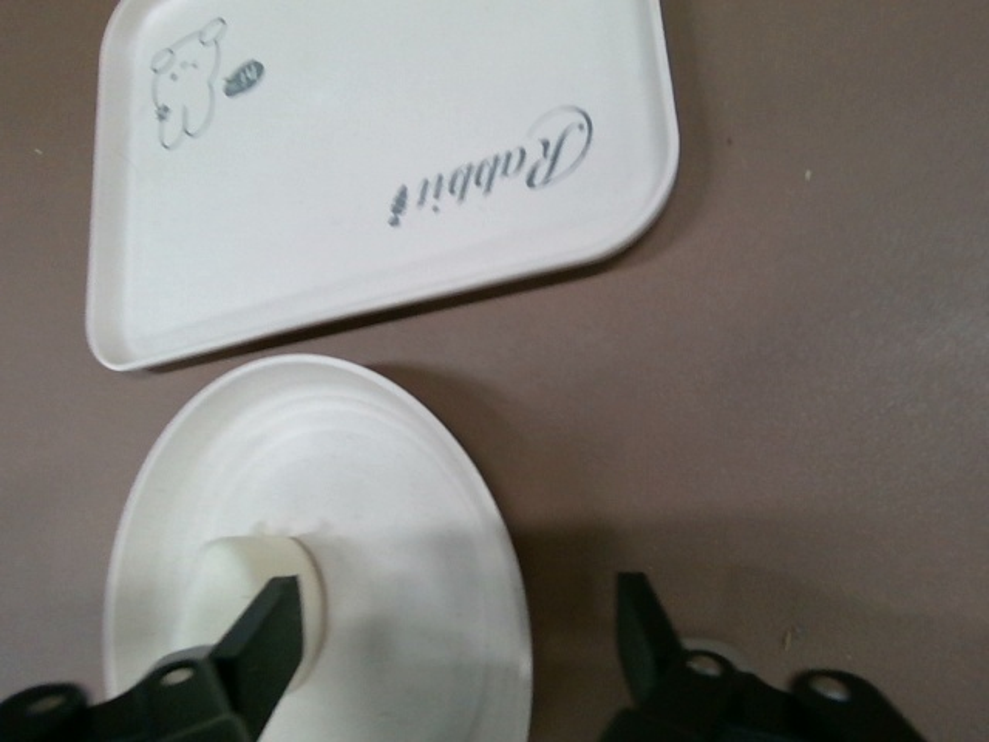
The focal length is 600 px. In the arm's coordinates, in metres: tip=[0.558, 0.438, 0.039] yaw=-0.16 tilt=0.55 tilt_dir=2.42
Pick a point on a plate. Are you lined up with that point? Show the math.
Plate: at (306, 449)
Going straight down, the gripper lands at: (505, 575)
Gap right in the picture ≈ -0.091 m
Gap up in the picture ≈ 0.043 m
Picture right, in the arm's axes = (cos(yaw), sin(yaw)) = (cos(-0.16), sin(-0.16)) = (0.987, -0.159)
Picture up, in the arm's axes = (-sin(yaw), cos(yaw)) = (0.159, 0.987)
Move = gap right × picture right + gap up × picture up = -0.091 × (0.987, -0.159) + 0.043 × (0.159, 0.987) = (-0.083, 0.057) m
Goal = tip + move = (0.558, 0.438) + (-0.083, 0.057) = (0.475, 0.495) m
Distance to move = √((-0.083)² + 0.057²) = 0.101 m
Lined up (within 0.02 m)? 0.101 ≥ 0.02, so no
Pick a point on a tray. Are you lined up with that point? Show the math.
Tray: at (311, 163)
Going straight down, the gripper lands at: (505, 575)
Gap right in the picture ≈ -0.096 m
Gap up in the picture ≈ 0.169 m
Picture right, in the arm's axes = (cos(yaw), sin(yaw)) = (cos(-0.16), sin(-0.16)) = (0.987, -0.159)
Picture up, in the arm's axes = (-sin(yaw), cos(yaw)) = (0.159, 0.987)
Move = gap right × picture right + gap up × picture up = -0.096 × (0.987, -0.159) + 0.169 × (0.159, 0.987) = (-0.068, 0.182) m
Goal = tip + move = (0.558, 0.438) + (-0.068, 0.182) = (0.490, 0.620) m
Distance to move = √((-0.068)² + 0.182²) = 0.194 m
Lined up (within 0.02 m)? 0.194 ≥ 0.02, so no
